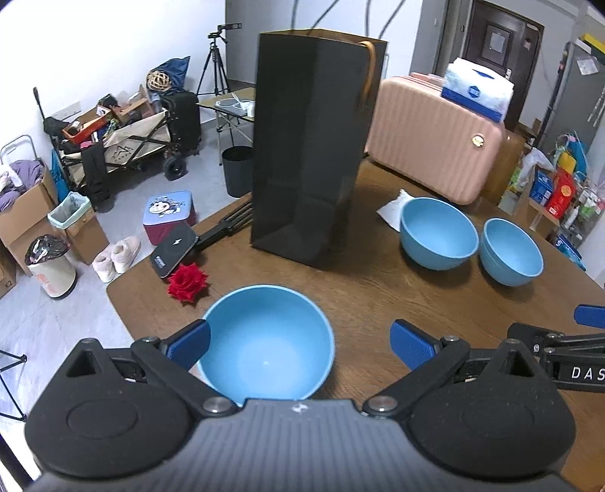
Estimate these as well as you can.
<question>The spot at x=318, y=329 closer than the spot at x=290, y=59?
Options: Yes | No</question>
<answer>No</answer>
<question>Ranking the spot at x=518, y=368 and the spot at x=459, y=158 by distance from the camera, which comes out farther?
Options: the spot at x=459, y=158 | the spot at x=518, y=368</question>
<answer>the spot at x=459, y=158</answer>
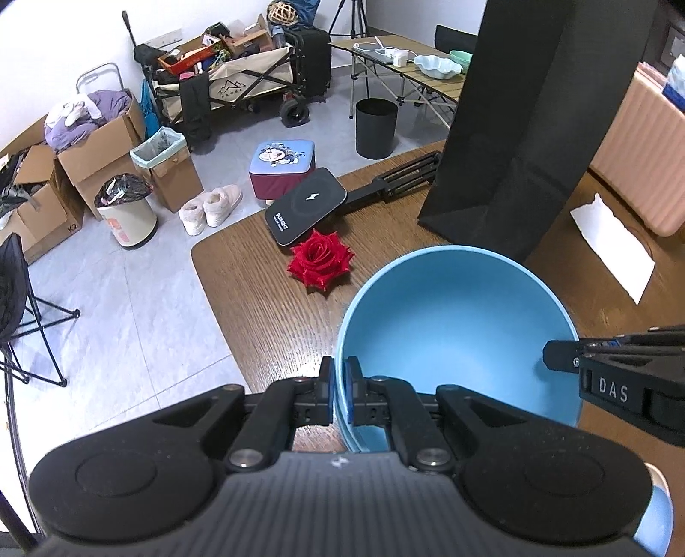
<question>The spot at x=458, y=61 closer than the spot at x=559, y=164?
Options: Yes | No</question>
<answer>No</answer>
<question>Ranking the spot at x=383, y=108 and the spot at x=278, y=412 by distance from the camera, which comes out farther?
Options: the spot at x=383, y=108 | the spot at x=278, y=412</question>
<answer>the spot at x=383, y=108</answer>
